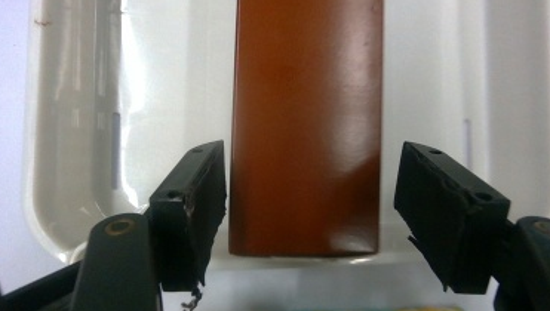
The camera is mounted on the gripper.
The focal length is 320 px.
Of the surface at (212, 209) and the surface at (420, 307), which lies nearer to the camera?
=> The surface at (212, 209)
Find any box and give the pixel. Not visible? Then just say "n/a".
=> (307, 107)
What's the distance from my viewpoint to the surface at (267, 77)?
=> 10.0 cm
